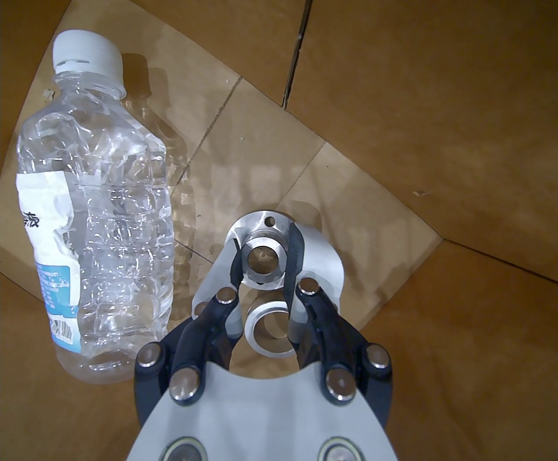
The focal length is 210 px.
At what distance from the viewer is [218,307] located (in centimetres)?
8.4

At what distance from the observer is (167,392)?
0.202 feet

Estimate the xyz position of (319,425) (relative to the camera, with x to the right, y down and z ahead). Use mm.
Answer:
(13, 54, 57)

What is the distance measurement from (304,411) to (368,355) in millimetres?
26

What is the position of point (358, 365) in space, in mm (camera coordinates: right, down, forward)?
(30, 46, 71)

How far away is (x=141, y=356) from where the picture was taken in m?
0.07

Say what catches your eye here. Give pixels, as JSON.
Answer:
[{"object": "water bottle", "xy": [100, 211]}, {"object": "flanged metal bushing", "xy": [261, 224]}]

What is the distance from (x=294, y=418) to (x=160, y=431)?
3.7 cm

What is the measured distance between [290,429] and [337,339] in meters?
0.03

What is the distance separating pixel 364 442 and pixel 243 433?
1.27 inches

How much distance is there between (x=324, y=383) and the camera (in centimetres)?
6.3

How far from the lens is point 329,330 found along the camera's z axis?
0.240 feet

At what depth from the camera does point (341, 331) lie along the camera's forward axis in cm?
7.3

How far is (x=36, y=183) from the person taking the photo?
3.57 inches

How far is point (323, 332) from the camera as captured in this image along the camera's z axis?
0.07 m
